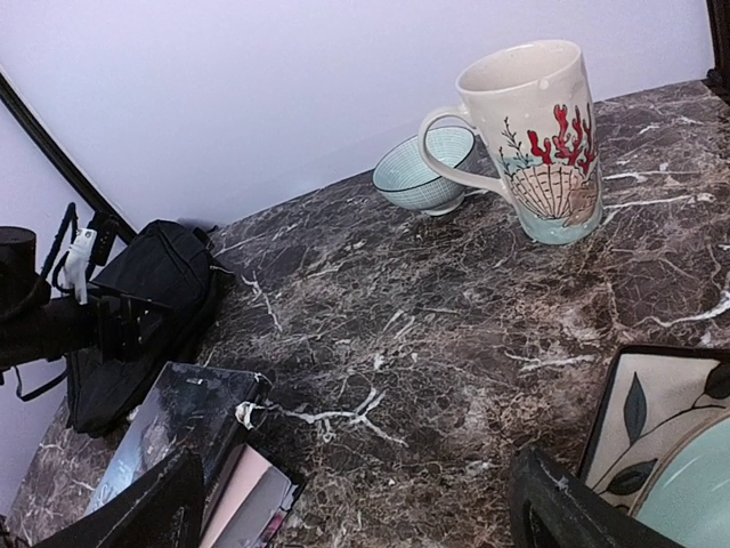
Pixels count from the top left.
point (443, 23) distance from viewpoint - 40.4 cm.
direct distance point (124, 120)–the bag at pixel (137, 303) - 48.9 cm.
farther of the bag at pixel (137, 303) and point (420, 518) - The bag at pixel (137, 303).
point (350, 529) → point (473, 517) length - 7.9 cm.
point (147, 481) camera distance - 7.1 cm.
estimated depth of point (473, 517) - 18.1 cm.
